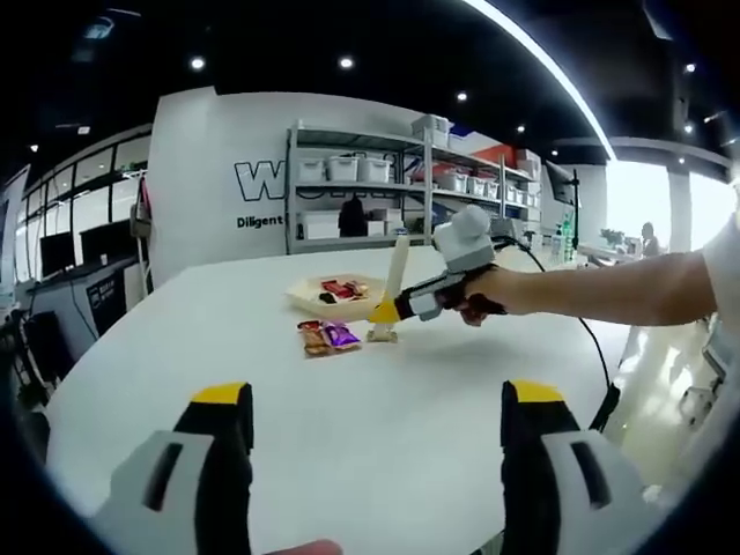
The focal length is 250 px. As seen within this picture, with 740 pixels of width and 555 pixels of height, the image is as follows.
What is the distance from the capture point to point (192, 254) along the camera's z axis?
2.034 metres

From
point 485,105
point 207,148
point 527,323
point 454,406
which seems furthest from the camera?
point 485,105

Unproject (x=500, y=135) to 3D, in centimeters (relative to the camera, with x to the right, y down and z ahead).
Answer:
(235.1, -265.8, 355.9)

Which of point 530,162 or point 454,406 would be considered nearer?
point 454,406

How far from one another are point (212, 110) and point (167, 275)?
1852 millimetres

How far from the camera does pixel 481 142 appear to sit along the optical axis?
11.529 feet

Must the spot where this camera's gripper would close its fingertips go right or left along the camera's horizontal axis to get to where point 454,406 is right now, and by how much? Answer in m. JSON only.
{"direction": "right", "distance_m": 0.083}

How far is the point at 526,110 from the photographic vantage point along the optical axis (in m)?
2.732

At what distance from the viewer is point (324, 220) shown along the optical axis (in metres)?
2.302

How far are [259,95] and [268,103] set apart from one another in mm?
174

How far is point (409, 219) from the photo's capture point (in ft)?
10.165

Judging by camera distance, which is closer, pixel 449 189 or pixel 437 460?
pixel 437 460

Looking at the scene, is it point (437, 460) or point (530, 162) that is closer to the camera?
point (437, 460)

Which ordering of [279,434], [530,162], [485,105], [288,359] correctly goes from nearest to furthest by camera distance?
1. [279,434]
2. [288,359]
3. [485,105]
4. [530,162]

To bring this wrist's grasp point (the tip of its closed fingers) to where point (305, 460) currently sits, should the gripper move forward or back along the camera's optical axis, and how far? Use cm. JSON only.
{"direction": "forward", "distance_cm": 2.4}

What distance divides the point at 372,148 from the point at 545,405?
125.74 inches

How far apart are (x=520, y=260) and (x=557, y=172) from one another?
1.278 m

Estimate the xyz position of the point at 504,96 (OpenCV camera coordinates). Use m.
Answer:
(1.960, -2.729, 2.513)

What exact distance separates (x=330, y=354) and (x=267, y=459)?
0.587 ft

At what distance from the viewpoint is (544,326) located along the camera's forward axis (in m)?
0.364

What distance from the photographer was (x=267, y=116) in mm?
2126

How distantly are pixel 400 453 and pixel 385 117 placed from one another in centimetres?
351.1

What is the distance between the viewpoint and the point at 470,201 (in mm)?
3288

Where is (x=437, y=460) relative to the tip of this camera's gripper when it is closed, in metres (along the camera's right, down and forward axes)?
(0.053, 0.095, 0.025)

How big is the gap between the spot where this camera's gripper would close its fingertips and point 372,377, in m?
0.155

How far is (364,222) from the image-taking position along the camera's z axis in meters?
2.613

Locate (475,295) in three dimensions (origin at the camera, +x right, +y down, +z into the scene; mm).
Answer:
(132, 23, 299)
